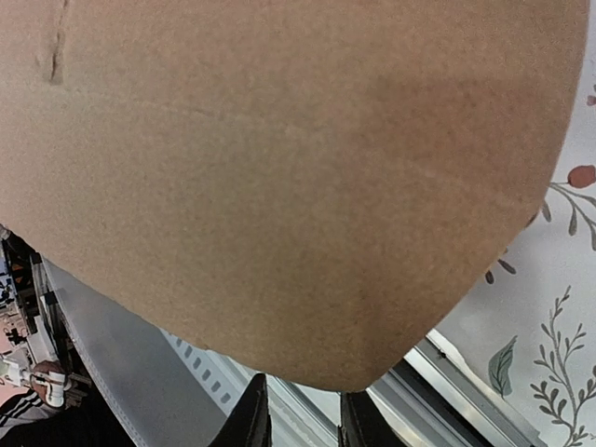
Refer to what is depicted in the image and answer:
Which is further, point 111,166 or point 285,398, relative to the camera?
point 285,398

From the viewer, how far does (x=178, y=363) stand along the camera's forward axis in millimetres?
227

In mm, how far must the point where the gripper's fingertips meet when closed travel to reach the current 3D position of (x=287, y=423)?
99

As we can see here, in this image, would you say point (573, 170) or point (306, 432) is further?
point (306, 432)

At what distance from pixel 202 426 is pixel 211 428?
1.5cm

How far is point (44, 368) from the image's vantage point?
0.503 m

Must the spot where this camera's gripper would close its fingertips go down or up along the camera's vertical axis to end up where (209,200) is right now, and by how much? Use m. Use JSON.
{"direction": "up", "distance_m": 0.058}

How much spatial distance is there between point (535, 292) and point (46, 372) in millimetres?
835

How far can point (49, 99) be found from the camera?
7.4cm

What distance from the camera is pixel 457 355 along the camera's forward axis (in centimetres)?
10.5

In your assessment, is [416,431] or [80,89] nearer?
[80,89]

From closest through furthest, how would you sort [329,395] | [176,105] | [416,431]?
[176,105], [416,431], [329,395]

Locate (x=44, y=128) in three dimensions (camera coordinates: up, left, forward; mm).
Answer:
(30, 82, 76)

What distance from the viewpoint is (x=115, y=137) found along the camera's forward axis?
7.3 cm

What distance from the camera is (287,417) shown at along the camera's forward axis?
6.44 inches

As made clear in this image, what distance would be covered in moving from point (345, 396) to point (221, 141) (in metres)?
0.074

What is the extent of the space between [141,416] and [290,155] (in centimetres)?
42.3

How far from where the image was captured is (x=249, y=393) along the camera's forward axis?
7.8cm

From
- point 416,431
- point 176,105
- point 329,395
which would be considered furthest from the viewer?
point 329,395

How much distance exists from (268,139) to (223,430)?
0.069 meters

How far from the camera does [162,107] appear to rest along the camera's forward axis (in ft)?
0.230

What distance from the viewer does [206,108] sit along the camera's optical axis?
0.227 ft

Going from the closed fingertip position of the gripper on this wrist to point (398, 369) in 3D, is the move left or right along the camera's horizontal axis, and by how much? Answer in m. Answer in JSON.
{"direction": "right", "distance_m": 0.041}

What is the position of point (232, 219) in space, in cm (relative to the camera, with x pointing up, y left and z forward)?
(0.1, 1.6, 7.4)

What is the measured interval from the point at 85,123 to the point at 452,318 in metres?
0.137

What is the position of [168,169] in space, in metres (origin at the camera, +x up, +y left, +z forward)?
(0.013, 0.032, 0.073)

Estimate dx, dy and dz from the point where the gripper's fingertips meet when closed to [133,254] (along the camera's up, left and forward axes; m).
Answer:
(0.044, 0.047, -0.015)
